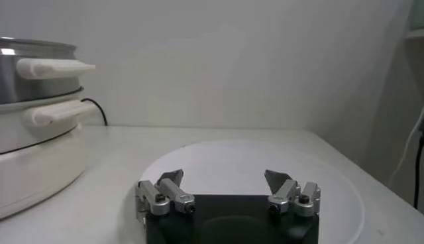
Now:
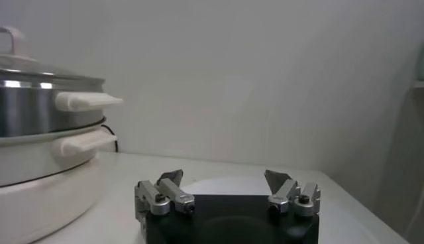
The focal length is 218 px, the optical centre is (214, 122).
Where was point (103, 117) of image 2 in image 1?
[80, 87]
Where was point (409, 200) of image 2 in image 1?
[395, 153]
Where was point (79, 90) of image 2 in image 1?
[45, 56]
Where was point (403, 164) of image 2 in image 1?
[391, 119]
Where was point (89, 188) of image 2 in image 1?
[73, 158]
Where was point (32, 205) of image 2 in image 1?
[12, 176]
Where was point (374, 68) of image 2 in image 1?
[365, 21]
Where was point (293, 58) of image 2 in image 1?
[279, 15]
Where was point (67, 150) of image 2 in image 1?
[39, 120]
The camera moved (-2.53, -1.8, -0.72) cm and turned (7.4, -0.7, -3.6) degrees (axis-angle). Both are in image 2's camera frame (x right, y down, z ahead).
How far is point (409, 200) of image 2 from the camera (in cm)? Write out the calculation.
In image 1: (395, 153)
Lens distortion: small
With the camera's turn undone = (395, 153) rotated by (-7.4, 0.7, 3.6) degrees = (402, 195)
Parallax in x = 402 − 409 = -7 px, too small to triangulate
Depth by eye ≈ 65.8 cm
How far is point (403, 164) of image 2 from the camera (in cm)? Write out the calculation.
In image 1: (391, 119)
Lens distortion: small
With the camera's turn undone = (391, 119) rotated by (-7.4, 0.7, 3.6) degrees = (396, 159)
Parallax in x = 396 − 403 = -7 px, too small to triangulate
Depth by eye ≈ 64.2 cm
